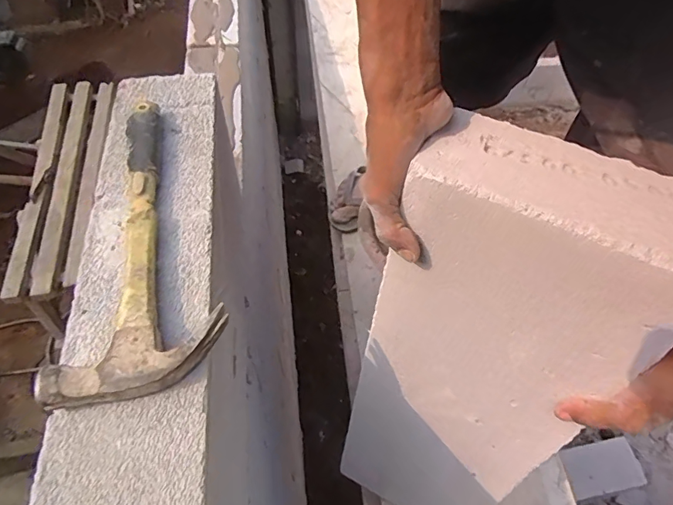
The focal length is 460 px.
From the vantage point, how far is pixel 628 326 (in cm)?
29.9

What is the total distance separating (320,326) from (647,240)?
91.95 inches

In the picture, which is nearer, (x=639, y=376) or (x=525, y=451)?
(x=639, y=376)

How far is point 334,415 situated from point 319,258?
87.8 centimetres

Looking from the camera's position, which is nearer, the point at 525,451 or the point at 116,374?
the point at 116,374

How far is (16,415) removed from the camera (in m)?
2.146

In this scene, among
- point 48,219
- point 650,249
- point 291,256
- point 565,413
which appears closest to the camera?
point 650,249

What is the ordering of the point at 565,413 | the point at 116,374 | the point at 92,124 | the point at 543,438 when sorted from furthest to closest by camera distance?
1. the point at 92,124
2. the point at 543,438
3. the point at 565,413
4. the point at 116,374

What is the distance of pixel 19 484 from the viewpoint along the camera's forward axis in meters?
1.950

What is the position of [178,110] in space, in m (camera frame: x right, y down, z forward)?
(-0.158, -0.143, 0.470)

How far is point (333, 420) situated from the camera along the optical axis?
232.8 centimetres

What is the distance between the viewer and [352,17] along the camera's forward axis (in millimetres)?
1326

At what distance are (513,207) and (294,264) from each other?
2425 millimetres

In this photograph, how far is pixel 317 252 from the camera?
2.723m

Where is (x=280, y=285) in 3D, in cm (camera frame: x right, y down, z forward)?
(-34.0, 20.1, 283.7)

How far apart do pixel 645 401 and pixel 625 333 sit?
0.052 m

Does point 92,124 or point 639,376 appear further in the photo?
point 92,124

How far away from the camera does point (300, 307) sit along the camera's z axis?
101.79 inches

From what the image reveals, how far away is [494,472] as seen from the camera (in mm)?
492

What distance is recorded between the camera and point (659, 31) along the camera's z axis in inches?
16.17

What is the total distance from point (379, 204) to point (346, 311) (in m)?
0.613

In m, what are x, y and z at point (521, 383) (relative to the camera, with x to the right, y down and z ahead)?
(0.155, 0.110, 0.384)

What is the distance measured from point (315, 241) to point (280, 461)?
1.203 meters
